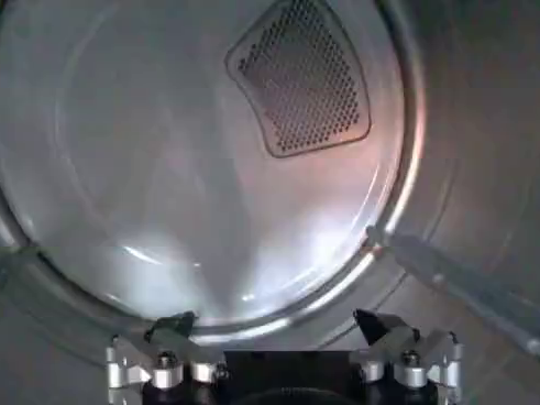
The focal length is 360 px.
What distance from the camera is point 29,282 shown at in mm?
474

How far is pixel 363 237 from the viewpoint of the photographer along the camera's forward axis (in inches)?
22.79

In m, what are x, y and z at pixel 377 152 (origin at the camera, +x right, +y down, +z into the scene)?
(0.163, -0.076, 0.559)

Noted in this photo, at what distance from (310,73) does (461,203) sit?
0.265m

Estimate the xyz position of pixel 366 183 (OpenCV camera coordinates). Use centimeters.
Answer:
(14.9, -3.0, 57.0)

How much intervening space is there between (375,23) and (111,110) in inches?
15.13

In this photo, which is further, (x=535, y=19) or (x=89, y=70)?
(x=89, y=70)

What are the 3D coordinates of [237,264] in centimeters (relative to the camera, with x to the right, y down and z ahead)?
(-5.4, 10.0, 58.3)

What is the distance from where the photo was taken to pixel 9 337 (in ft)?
1.343

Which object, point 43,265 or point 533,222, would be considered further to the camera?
point 43,265

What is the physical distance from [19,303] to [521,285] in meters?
0.570

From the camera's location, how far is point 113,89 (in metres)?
0.499

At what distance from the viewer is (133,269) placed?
1.831 feet

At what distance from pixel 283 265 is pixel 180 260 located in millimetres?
164

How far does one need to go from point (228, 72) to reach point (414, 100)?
0.265 m

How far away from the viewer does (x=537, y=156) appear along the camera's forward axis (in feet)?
1.172

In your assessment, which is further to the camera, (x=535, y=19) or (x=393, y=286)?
(x=393, y=286)

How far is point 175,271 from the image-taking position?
0.573m

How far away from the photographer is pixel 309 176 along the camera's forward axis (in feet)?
1.861

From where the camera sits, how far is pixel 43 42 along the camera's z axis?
17.91 inches

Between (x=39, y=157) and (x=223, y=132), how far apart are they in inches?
10.30
